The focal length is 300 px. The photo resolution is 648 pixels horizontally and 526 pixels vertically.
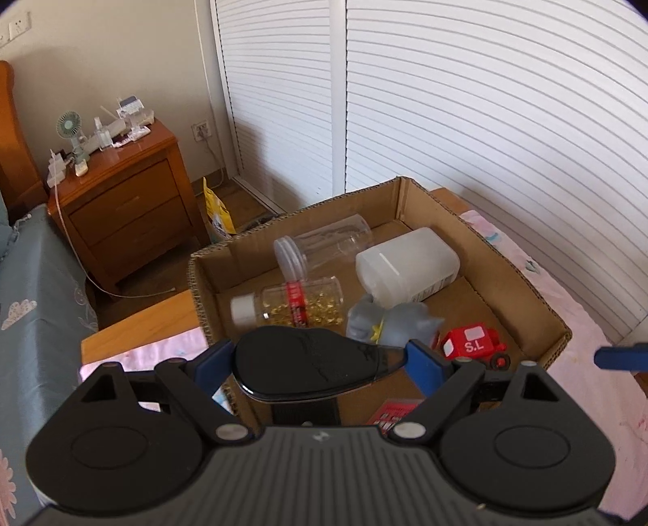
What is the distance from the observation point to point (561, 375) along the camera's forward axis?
22.4cm

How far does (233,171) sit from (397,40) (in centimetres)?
115.4

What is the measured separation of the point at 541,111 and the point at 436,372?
0.424 metres

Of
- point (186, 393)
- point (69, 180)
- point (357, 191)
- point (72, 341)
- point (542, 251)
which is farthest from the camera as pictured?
point (69, 180)

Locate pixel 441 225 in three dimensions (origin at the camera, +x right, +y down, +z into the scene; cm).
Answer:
(12.6, -4.9, 29.6)

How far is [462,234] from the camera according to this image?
0.272 metres

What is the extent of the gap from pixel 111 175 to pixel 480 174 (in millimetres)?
929

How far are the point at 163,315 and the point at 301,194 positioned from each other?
830mm

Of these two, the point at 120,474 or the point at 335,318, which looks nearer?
the point at 120,474

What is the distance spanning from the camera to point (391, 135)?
0.562m

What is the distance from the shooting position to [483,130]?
15.64 inches

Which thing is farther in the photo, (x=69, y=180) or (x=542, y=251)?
(x=69, y=180)

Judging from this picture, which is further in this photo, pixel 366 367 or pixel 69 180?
pixel 69 180

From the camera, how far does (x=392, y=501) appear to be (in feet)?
0.130

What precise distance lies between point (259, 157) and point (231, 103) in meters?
0.291

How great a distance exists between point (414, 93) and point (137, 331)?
0.565 m

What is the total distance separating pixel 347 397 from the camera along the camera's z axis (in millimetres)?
224

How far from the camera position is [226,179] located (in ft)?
4.684

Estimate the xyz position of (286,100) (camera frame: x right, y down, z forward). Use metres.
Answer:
(-0.104, -0.519, 0.810)

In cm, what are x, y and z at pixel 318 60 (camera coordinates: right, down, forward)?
(-0.5, -51.0, 59.9)

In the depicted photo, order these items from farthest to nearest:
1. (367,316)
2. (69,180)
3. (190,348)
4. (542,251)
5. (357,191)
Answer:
1. (69,180)
2. (542,251)
3. (357,191)
4. (190,348)
5. (367,316)

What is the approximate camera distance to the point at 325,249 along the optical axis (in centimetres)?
27.9

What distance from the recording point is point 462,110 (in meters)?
0.407
